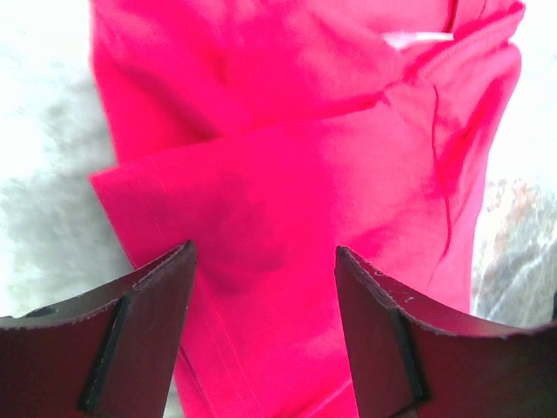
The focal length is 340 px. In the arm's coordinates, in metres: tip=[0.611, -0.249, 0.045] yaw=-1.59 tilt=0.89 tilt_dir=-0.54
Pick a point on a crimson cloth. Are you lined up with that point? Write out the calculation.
Crimson cloth: at (281, 137)
Where the gripper would land if it went straight down: (251, 245)
Gap right in the image ≈ 0.015 m
Gap up in the image ≈ 0.050 m
Image right, in the arm's axes = (cos(yaw), sin(yaw)) = (cos(-1.59), sin(-1.59)) = (-0.019, -1.000)
Image up, in the arm's axes = (-sin(yaw), cos(yaw)) = (1.000, -0.019)
Move = gap right * image right + gap up * image up = 0.015 * (-0.019, -1.000) + 0.050 * (1.000, -0.019) = (0.050, -0.016) m
Goal = tip + move = (0.611, -0.249) + (0.050, -0.016) = (0.661, -0.265) m
Distance to move = sqrt(0.050^2 + (-0.016)^2) = 0.052 m
Lined up (within 0.02 m)? 0.052 >= 0.02, so no
